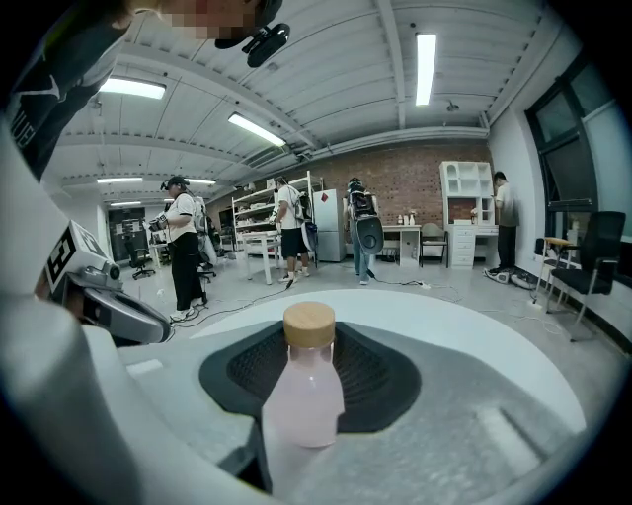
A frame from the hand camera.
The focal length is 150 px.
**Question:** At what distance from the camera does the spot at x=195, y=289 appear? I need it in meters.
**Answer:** 1.639 meters

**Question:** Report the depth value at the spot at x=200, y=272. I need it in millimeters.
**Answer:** 2619 millimeters

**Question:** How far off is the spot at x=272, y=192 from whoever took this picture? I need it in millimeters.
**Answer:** 3834 millimeters

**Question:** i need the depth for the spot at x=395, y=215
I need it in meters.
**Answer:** 2.862 meters

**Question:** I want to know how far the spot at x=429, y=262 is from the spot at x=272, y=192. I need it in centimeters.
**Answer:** 404.7 centimeters

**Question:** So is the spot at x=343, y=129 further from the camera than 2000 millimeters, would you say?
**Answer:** yes

